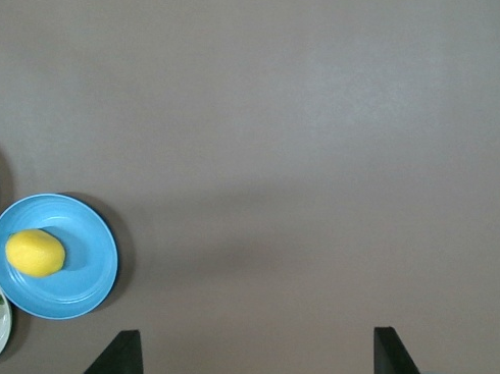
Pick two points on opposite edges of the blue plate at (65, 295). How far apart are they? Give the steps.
Actual size ≈ 19.4 cm
Edge pixels: (53, 194), (53, 318)
Size in pixels = 318 - 194 = 124 px
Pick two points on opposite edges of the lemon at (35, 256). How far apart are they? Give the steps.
Actual size ≈ 6.7 cm
Edge pixels: (35, 229), (35, 276)
Size in pixels = 276 - 229 = 47 px
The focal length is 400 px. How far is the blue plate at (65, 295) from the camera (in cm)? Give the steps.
Distance from the camera = focal length * actual size / size in pixels = 400 * 19.4 / 124 = 62.6 cm
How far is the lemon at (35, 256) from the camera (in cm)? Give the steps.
Distance from the camera = focal length * actual size / size in pixels = 400 * 6.7 / 47 = 57.0 cm
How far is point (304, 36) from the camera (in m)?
0.566
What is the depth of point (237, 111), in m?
0.581
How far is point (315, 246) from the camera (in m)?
0.605
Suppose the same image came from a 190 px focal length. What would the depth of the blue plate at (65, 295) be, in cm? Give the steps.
Distance from the camera = focal length * actual size / size in pixels = 190 * 19.4 / 124 = 29.7 cm
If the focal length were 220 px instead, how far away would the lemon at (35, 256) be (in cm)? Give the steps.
Distance from the camera = focal length * actual size / size in pixels = 220 * 6.7 / 47 = 31.4 cm
